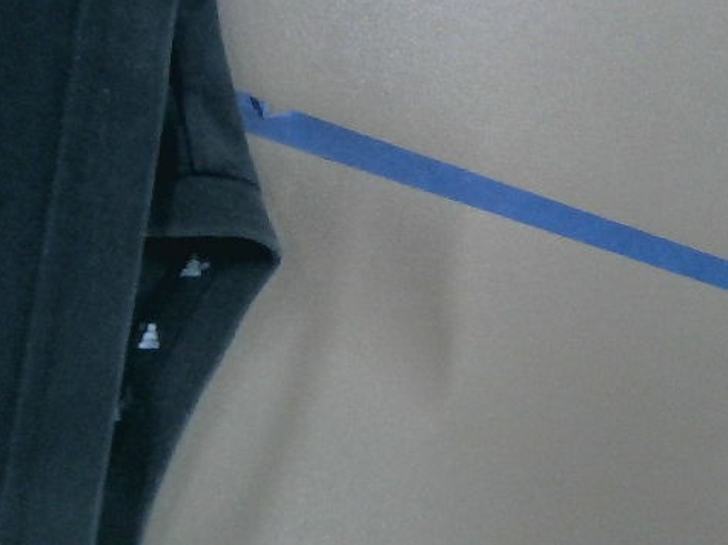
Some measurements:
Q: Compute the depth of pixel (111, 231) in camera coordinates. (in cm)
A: 17.3 cm
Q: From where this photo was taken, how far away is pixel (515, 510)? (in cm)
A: 22.4 cm
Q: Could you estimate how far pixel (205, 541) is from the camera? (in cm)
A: 19.5 cm
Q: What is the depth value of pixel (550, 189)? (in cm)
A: 22.0 cm
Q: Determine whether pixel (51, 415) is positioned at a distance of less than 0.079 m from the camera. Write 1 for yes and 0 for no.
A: 0
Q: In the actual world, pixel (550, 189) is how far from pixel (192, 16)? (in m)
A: 0.116 m
